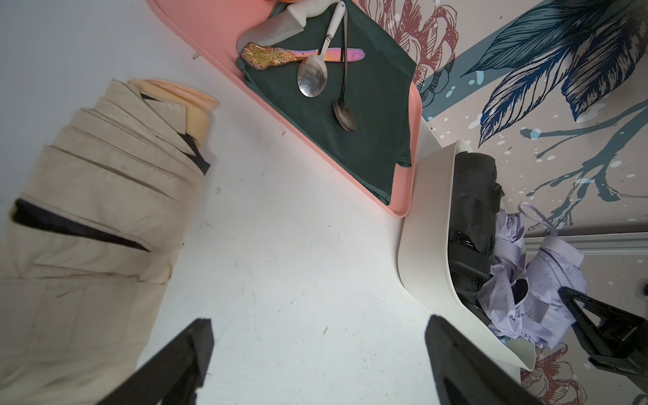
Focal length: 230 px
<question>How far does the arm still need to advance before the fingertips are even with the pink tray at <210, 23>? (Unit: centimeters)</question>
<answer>19.5 cm.</answer>
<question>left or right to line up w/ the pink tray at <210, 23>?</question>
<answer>Left.</answer>
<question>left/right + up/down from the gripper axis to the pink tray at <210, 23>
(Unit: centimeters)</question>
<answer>Left by 10.2 cm; up by 12.9 cm.</answer>
